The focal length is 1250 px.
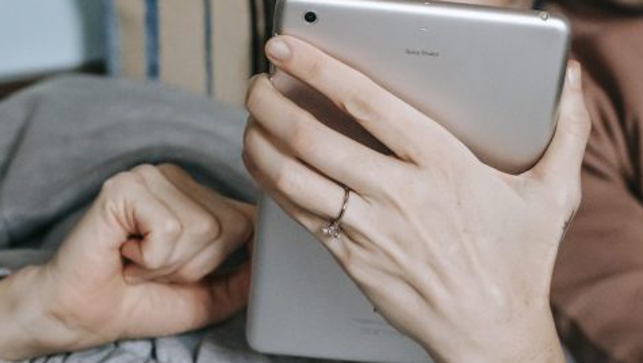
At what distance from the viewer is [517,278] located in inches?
32.4

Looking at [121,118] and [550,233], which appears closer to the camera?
[550,233]

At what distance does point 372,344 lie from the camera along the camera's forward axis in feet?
3.13

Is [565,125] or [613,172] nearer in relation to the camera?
[565,125]

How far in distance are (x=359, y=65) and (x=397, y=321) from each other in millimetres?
171

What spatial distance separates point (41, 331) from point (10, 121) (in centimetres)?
38

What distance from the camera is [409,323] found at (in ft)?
2.71

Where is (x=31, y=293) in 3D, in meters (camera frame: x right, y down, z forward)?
(-0.23, 0.09, 0.99)

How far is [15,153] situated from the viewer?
1.27 meters

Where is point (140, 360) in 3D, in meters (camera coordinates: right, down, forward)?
(-0.15, 0.15, 1.03)

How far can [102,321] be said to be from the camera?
3.29ft

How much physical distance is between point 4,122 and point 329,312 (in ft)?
1.70

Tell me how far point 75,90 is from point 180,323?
1.20ft

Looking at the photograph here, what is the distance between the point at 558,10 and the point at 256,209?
65cm

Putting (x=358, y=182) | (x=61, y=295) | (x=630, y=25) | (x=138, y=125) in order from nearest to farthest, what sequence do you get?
(x=358, y=182)
(x=61, y=295)
(x=138, y=125)
(x=630, y=25)

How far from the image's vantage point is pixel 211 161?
116cm

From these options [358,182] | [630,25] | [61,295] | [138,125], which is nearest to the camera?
[358,182]

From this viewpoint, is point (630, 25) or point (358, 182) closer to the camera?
point (358, 182)

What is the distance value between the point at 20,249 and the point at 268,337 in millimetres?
340

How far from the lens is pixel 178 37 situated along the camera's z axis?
1.48 m

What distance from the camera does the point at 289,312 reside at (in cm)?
95

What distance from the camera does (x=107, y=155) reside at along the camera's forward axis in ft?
3.85

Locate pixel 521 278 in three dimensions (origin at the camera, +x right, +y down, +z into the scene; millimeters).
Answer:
(132, 64, 824)
